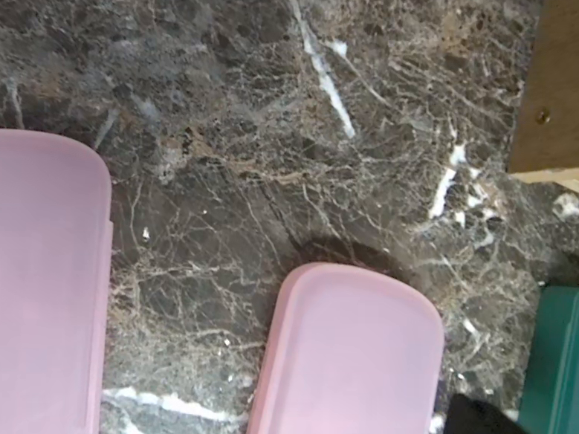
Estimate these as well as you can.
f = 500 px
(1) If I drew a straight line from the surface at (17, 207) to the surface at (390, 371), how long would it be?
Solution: 6.5 inches
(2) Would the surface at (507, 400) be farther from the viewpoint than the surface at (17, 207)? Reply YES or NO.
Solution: YES
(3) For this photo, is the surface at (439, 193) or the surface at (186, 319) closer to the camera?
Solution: the surface at (186, 319)
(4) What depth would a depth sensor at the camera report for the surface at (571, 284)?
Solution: 11.5 inches
